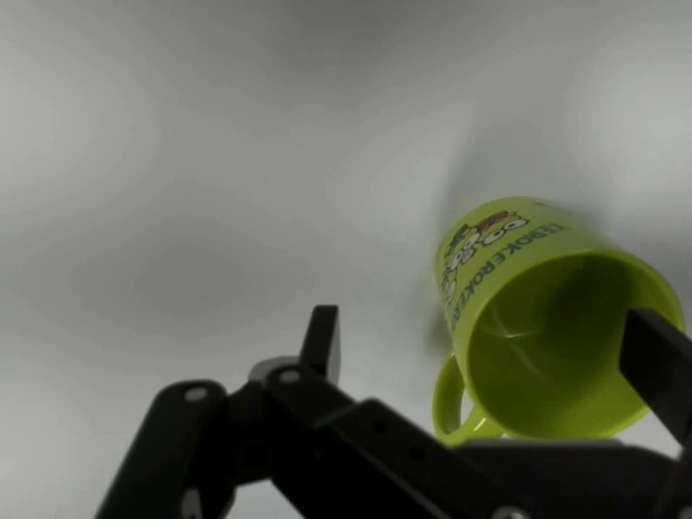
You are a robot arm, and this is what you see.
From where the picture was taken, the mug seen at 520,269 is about 186 mm away.
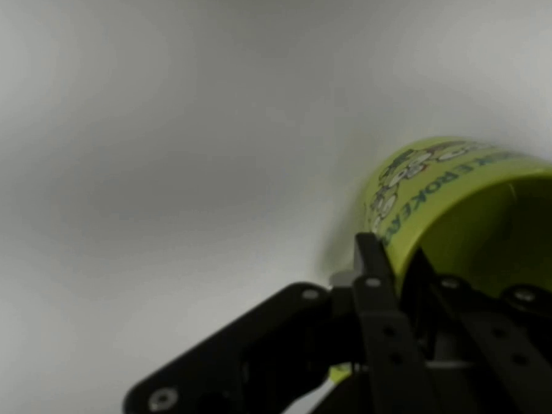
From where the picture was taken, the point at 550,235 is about 197 mm away.
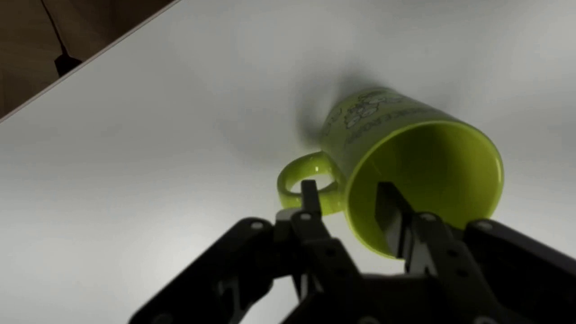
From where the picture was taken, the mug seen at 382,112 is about 190 mm away.
